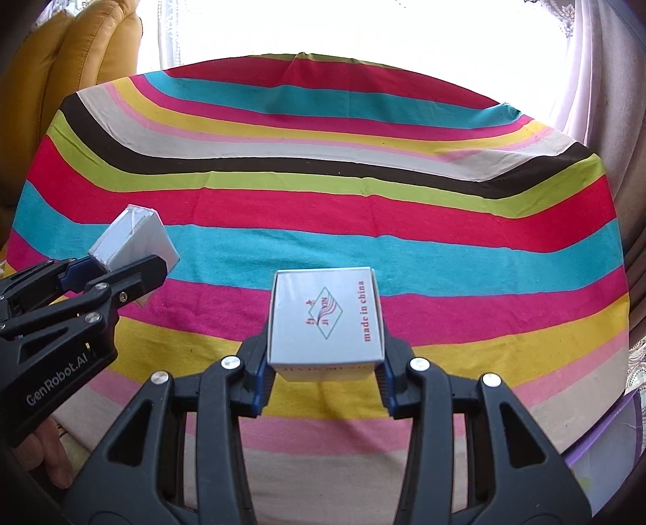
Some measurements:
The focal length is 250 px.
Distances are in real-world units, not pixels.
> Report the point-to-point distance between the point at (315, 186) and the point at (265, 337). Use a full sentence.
As the crow flies, the point at (315, 186) to the point at (265, 337) is 212 mm.
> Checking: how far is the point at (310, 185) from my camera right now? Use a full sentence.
From the lens, the point at (310, 185) is about 273 mm away.
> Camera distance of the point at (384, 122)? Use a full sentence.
From where the picture was taken, the point at (384, 122) is about 425 mm away.
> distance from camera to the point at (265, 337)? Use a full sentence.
The range from the camera to the point at (265, 337) is 88 mm.
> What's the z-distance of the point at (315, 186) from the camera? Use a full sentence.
Relative to the camera, the point at (315, 186) sits at a depth of 272 mm.
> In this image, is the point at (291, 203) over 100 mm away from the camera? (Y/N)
Y
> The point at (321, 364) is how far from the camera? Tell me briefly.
The point at (321, 364) is at a depth of 76 mm.
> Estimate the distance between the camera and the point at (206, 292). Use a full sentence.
The distance from the camera to the point at (206, 292) is 165 mm.
